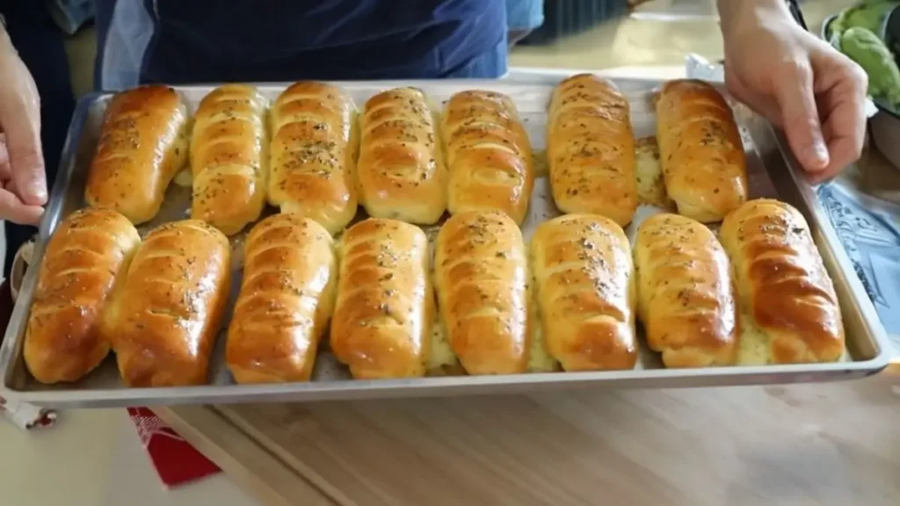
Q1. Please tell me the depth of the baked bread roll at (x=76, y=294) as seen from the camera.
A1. 86.7 centimeters

